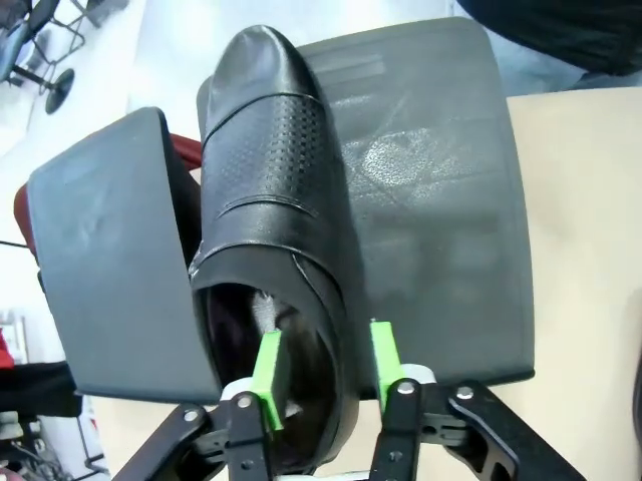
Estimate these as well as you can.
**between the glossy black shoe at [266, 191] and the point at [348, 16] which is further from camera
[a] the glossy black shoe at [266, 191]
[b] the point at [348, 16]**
b

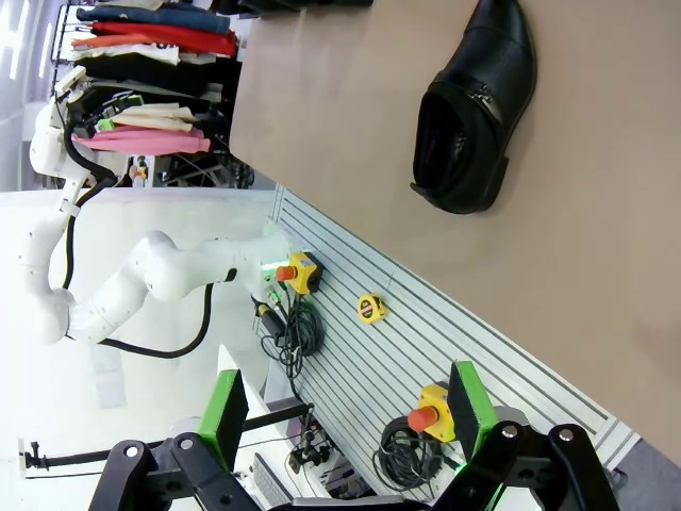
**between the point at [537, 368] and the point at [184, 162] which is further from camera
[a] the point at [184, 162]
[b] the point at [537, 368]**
a

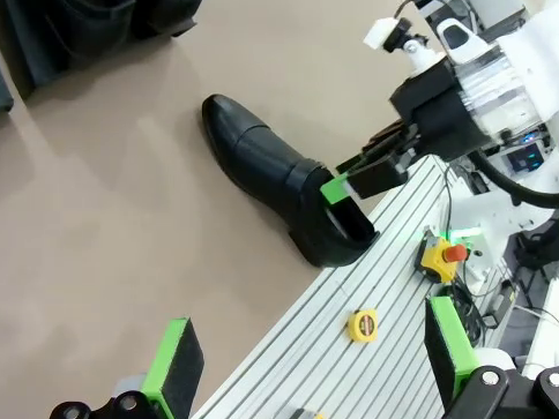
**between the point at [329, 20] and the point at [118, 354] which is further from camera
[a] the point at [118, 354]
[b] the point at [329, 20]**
b

